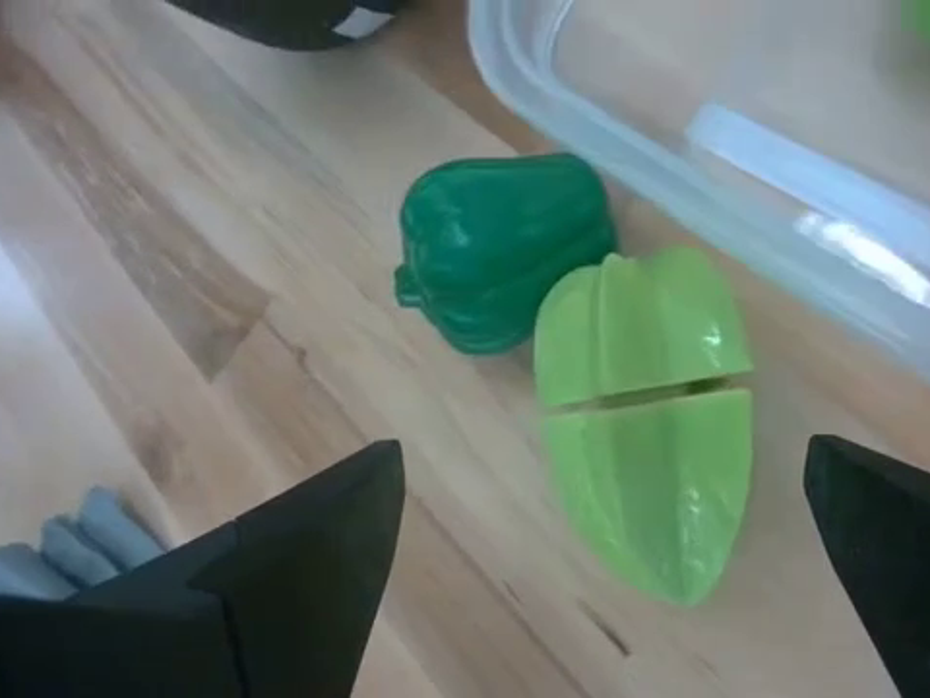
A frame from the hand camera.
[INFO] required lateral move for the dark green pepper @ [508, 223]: left
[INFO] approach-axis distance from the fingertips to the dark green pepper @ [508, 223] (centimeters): 5.4
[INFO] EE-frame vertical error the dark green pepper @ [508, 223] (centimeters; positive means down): -3.2
